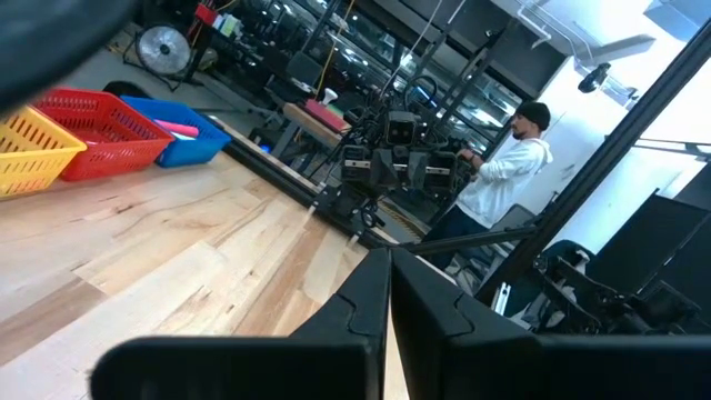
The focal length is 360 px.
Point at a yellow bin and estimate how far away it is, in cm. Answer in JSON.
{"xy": [33, 170], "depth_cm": 31.2}
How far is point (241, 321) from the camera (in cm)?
36.1
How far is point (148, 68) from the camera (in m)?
3.622
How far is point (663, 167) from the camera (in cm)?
302.5
